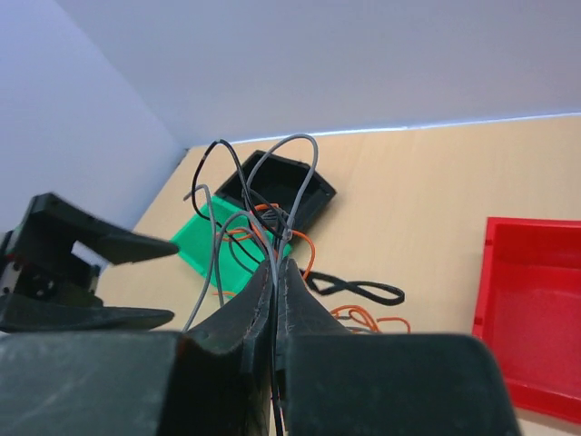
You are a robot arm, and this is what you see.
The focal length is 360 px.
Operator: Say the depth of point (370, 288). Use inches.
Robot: 19.0
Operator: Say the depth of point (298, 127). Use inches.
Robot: 30.5
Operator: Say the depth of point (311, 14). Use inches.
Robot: 21.9
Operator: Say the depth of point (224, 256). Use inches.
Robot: 25.2
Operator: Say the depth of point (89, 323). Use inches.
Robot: 10.7
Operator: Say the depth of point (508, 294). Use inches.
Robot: 15.8
